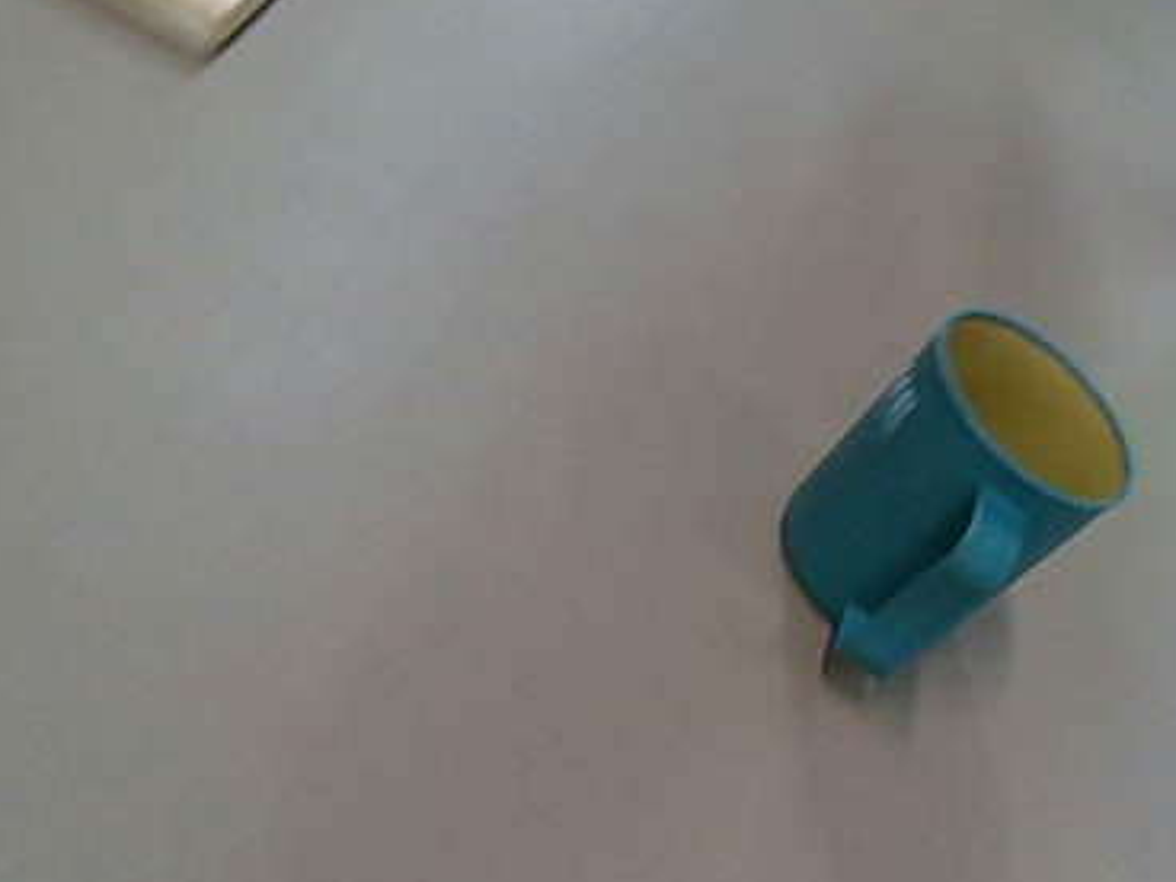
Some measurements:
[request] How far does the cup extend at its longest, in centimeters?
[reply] ~12 centimetres.
